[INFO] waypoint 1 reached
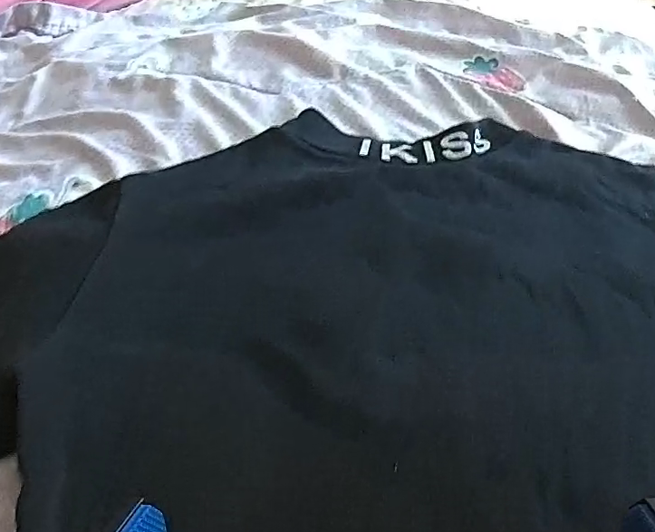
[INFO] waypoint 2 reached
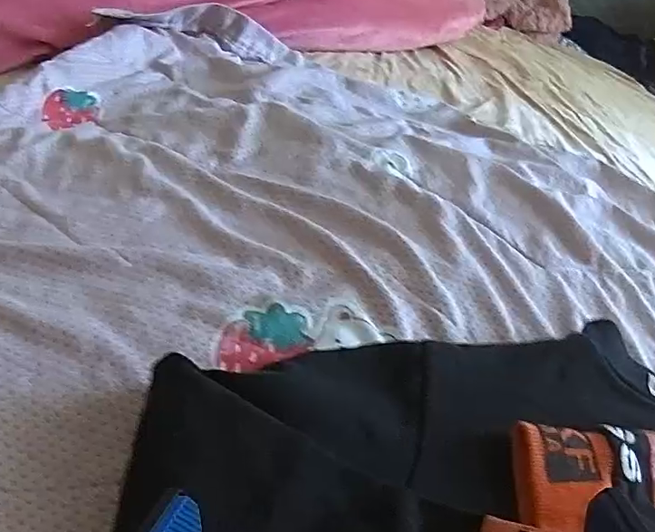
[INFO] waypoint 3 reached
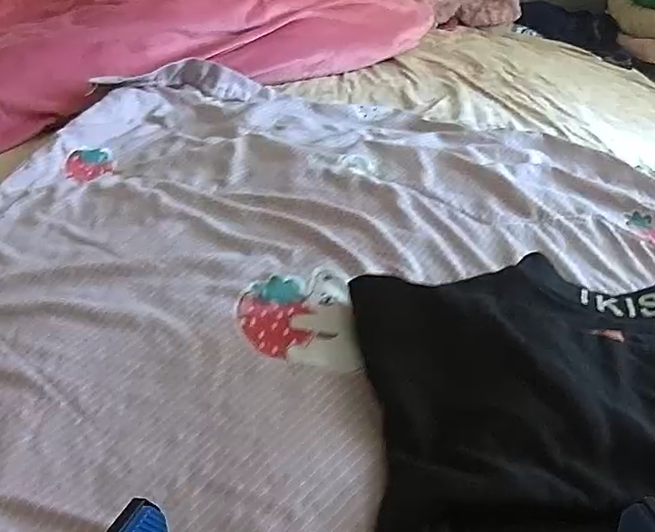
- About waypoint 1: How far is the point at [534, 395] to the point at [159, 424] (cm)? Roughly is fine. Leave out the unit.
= 16
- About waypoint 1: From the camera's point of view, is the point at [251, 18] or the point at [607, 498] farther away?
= point at [251, 18]
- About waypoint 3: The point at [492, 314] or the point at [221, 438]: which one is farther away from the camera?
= point at [492, 314]
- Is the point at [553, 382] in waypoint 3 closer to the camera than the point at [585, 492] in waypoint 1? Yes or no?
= No
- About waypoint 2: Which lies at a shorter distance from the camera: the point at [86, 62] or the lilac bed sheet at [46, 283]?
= lilac bed sheet at [46, 283]
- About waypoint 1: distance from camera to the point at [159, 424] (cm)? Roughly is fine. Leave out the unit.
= 21
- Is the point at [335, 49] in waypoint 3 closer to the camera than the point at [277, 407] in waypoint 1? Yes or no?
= No
